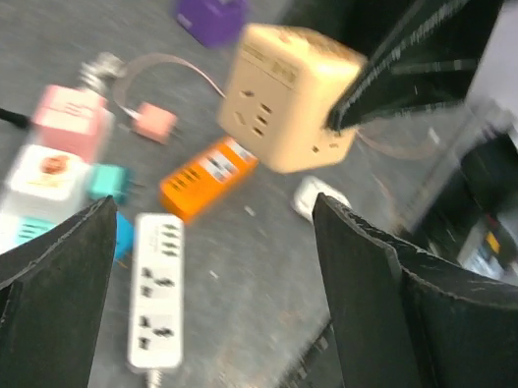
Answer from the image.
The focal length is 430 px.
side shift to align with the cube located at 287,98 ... 3.2 centimeters to the right
